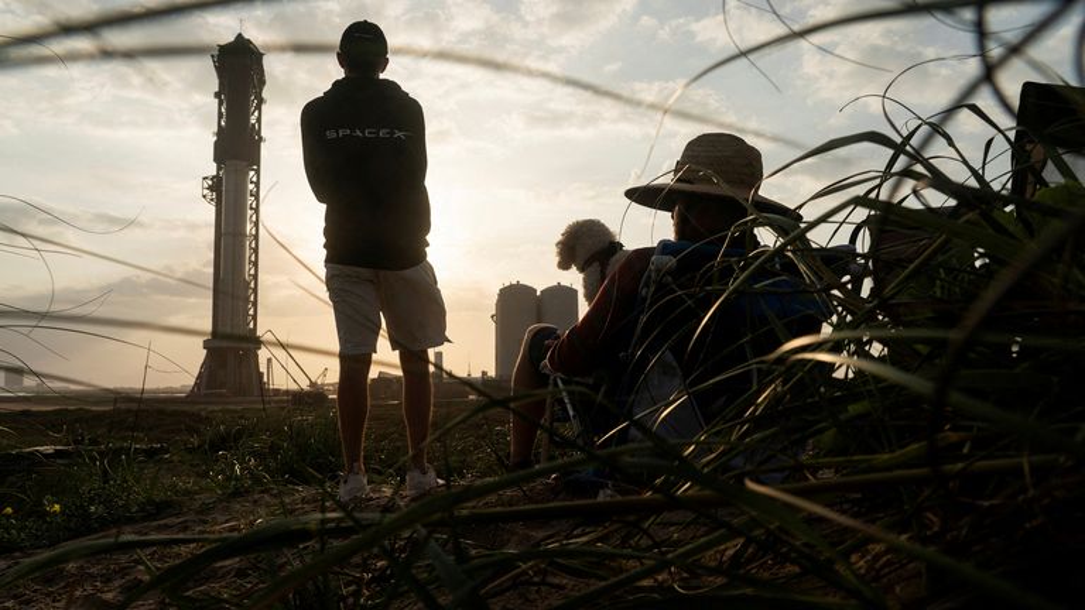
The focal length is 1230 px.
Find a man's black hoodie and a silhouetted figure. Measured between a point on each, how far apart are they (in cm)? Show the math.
Man's black hoodie: pixel (369, 172), depth ≈ 426.6 cm
Silhouetted figure: pixel (373, 242), depth ≈ 424.2 cm
Gap across the image ≈ 24.3 cm
Depth gap = 426.6 − 424.2 = 2.4 cm
Total distance = √(gap across the image² + depth gap²) = √(24.3² + 2.4²) = 24.4 cm
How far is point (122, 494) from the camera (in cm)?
410.3
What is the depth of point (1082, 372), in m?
1.917
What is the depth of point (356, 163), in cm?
425.4
